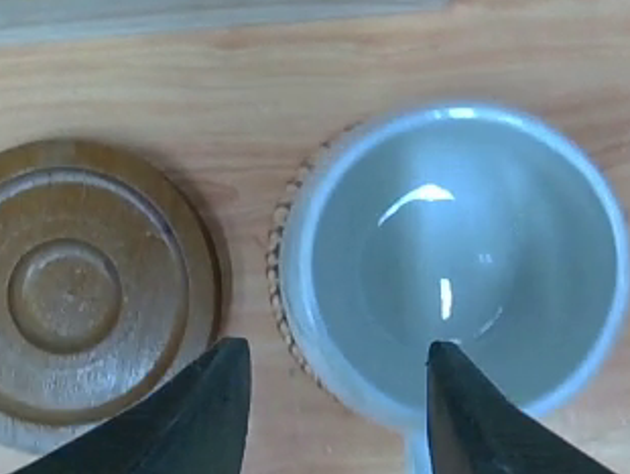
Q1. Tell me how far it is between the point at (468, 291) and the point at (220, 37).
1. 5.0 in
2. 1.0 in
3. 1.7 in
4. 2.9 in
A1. 1.

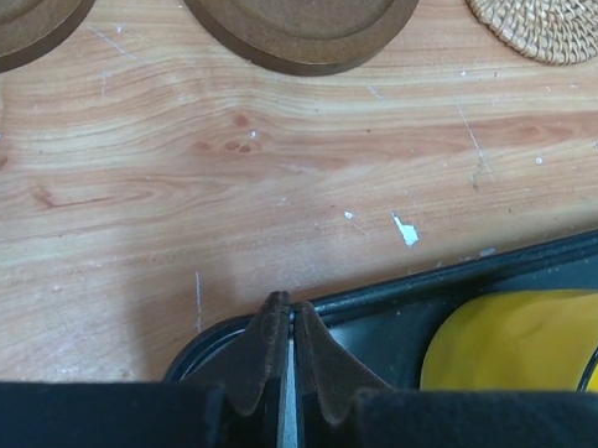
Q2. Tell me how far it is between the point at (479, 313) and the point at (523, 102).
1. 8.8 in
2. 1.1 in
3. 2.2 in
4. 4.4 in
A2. 4.

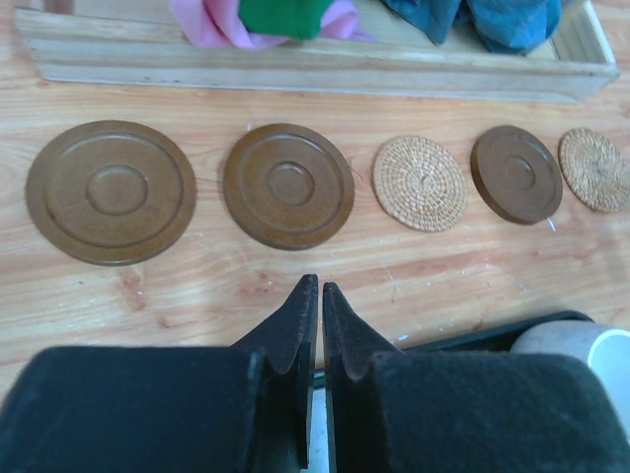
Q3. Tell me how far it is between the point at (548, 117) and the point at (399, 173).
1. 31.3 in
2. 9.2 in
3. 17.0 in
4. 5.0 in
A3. 2.

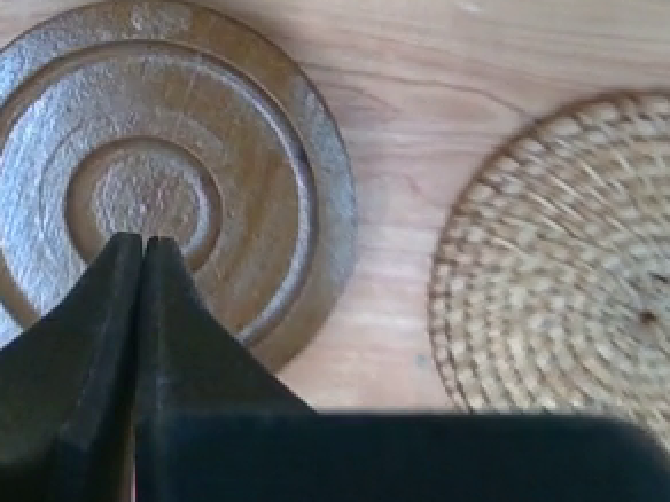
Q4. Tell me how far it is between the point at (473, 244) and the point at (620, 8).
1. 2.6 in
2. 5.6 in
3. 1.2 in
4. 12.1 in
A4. 1.

